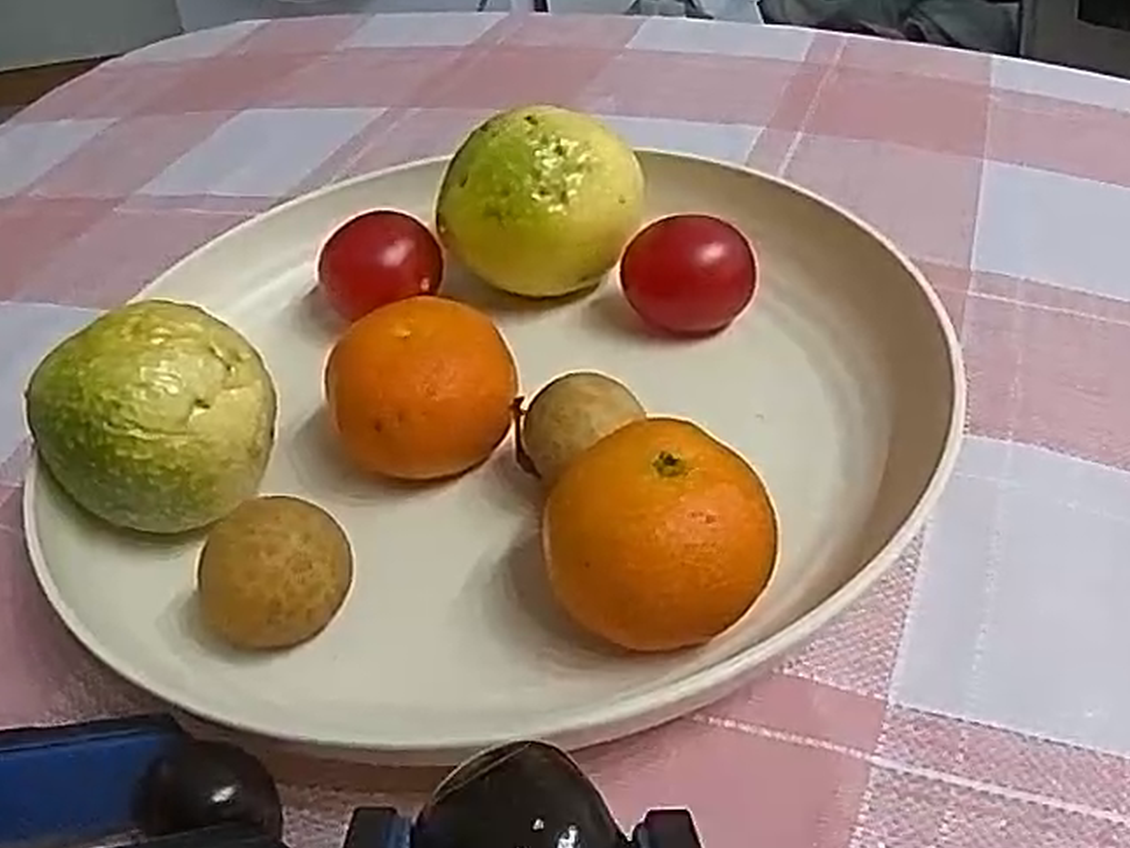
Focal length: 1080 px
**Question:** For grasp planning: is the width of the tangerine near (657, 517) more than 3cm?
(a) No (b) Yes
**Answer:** (b)

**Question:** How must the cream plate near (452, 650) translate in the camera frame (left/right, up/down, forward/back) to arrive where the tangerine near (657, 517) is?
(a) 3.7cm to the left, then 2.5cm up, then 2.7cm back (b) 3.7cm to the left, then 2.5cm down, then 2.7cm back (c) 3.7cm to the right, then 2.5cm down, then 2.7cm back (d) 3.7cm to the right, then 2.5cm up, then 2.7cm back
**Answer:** (d)

